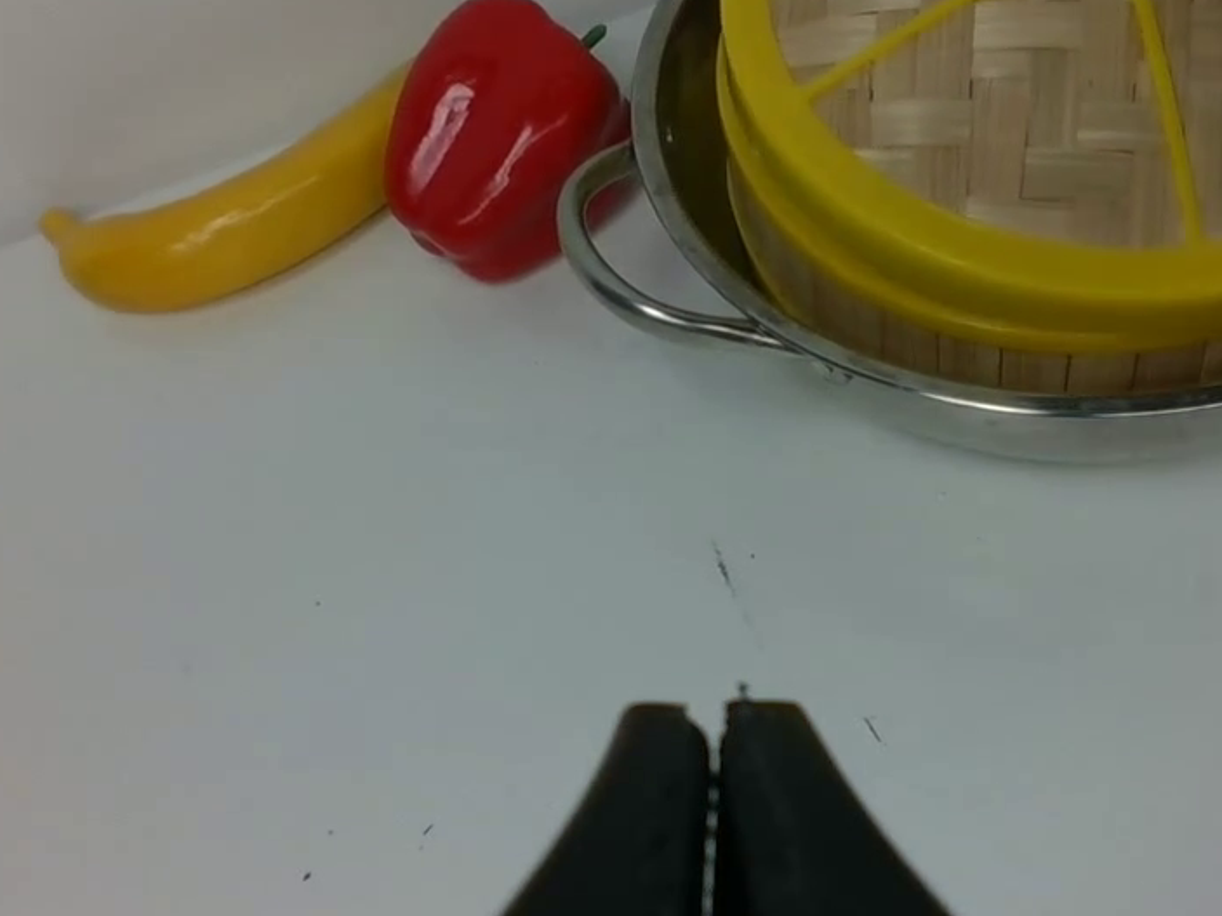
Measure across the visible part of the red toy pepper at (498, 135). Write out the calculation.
True size ~ 8.5 cm
Edges: (430, 249), (562, 29)
Size in pixels = sqrt((562 - 430)**2 + (249 - 29)**2) = 257 px
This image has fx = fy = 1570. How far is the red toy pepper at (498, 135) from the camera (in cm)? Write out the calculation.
Distance = focal length * true size / size in pixels = 1570 * 8.5 / 257 = 51.9 cm
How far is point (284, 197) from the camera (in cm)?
55.1
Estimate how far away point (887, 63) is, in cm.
43.8
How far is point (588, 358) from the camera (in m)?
0.528
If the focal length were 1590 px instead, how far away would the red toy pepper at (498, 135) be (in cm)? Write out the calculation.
Distance = focal length * true size / size in pixels = 1590 * 8.5 / 257 = 52.6 cm
